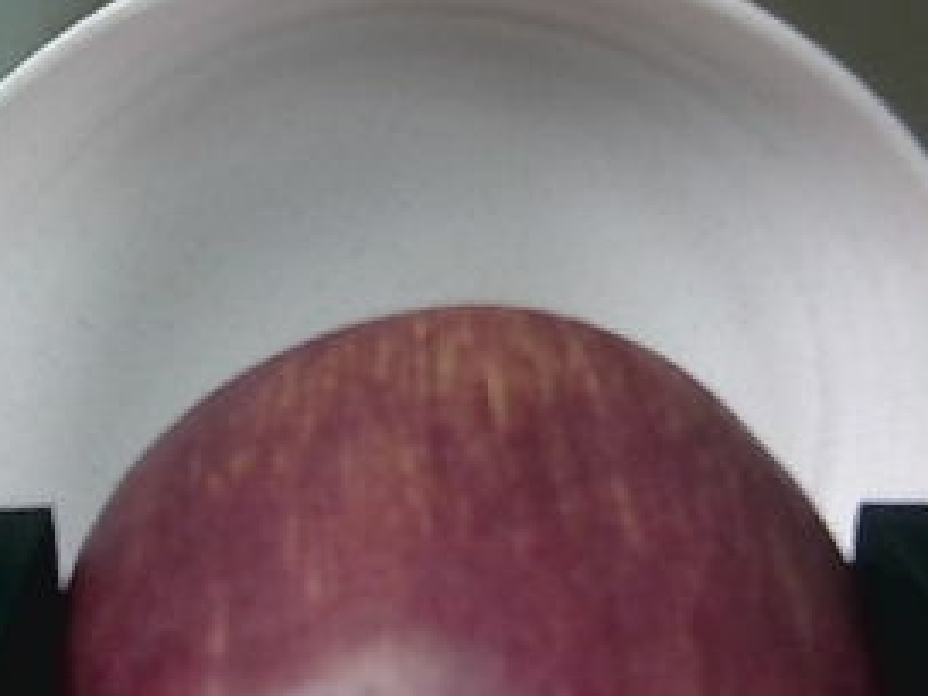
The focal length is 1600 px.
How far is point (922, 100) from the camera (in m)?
0.27
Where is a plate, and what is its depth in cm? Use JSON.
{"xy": [315, 134], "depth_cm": 26.6}
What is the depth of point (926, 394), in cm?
26.6
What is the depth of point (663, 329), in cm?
27.8
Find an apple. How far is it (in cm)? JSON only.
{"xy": [472, 690], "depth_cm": 11.0}
